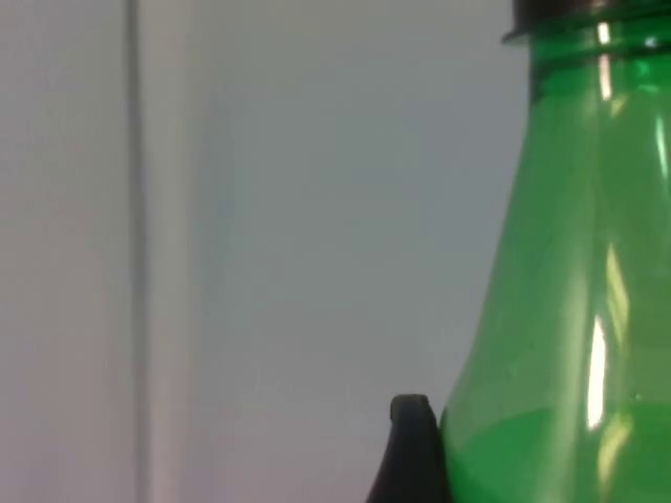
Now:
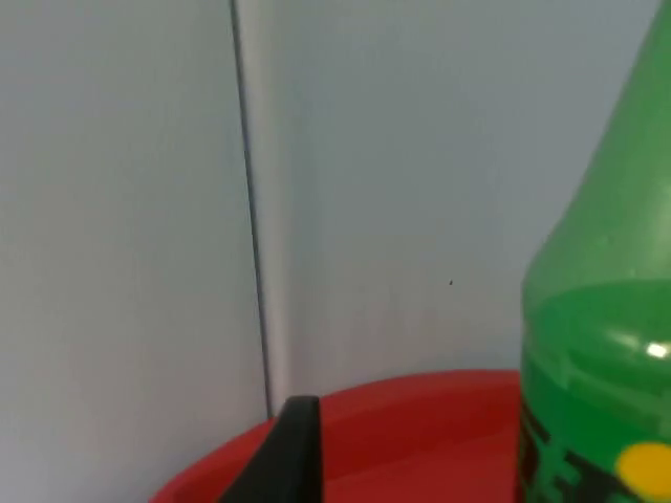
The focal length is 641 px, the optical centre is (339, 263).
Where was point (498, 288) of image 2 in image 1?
out of view
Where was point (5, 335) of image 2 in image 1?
out of view
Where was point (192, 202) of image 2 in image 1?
out of view
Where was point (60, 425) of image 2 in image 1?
out of view
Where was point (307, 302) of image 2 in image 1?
out of view
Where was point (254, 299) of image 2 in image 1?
out of view
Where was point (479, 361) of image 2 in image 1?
out of view
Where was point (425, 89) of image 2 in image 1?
out of view
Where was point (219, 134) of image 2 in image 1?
out of view
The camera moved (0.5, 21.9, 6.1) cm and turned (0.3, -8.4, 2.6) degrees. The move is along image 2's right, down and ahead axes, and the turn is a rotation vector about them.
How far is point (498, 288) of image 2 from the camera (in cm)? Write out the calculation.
In image 1: out of view, so can't triangulate
Estimated depth ≈ 36.8 cm
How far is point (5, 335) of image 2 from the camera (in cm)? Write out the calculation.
In image 1: out of view, so can't triangulate
Estimated depth ≈ 25.0 cm
